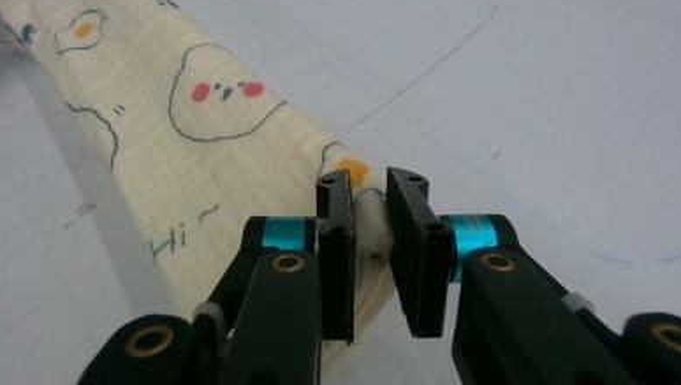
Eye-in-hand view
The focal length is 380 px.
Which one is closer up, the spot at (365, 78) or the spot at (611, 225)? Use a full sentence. Comparing how far the spot at (365, 78) and the spot at (611, 225) are from the camera, the nearer is the spot at (611, 225).
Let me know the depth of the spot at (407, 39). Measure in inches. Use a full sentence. From the lens, the spot at (407, 39) is about 8.1 inches away.
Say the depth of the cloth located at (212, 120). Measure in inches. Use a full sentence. The cloth located at (212, 120) is at a depth of 5.2 inches.
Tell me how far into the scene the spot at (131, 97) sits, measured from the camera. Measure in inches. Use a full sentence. The spot at (131, 97) lies at roughly 6.2 inches from the camera.
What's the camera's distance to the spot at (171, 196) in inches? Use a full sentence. The distance between the lens and the spot at (171, 196) is 5.0 inches.
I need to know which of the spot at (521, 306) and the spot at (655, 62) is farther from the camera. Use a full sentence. Of the pair the spot at (521, 306) and the spot at (655, 62), the one farther out is the spot at (655, 62).
